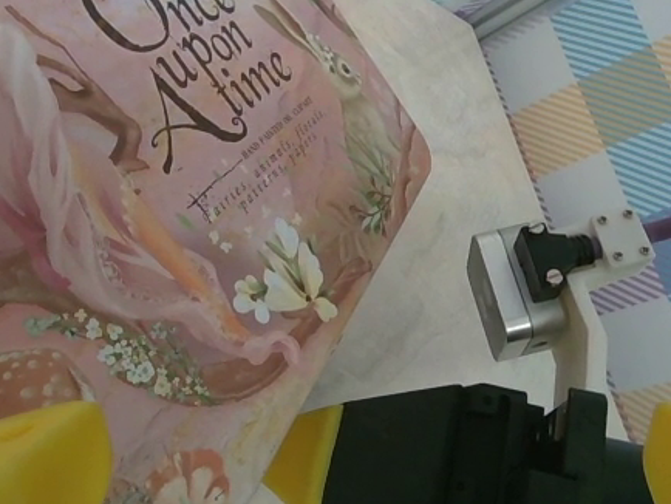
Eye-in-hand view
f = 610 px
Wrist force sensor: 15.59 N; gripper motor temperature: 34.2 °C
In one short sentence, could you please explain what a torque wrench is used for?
A torque wrench is used to tighten a bolt or nut to a specific torque.
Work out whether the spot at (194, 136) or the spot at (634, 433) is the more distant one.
The spot at (634, 433)
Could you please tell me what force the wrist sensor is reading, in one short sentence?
The wrist force sensor reads 15.59 N.
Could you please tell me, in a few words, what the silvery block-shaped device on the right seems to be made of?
Metal, by the look of it
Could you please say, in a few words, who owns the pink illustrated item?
Sorry, the photo can't show that.
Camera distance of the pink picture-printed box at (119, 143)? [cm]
13.9 cm
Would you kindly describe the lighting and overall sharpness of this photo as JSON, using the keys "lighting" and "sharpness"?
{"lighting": "soft and fairly even", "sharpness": "mostly clear, slightly soft"}
